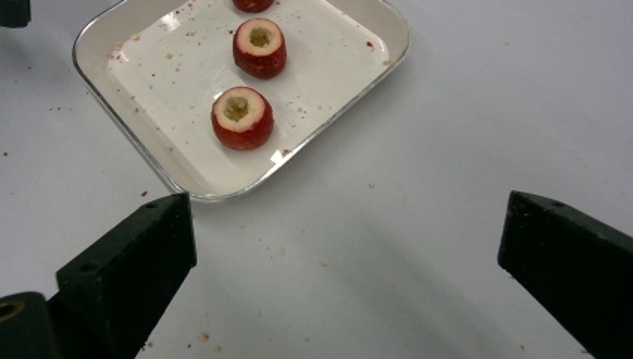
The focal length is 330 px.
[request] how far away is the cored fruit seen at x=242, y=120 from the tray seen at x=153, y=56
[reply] 9.2 cm
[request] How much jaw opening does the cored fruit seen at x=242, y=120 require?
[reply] 2.8 cm
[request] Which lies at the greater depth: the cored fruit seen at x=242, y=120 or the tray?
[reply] the tray
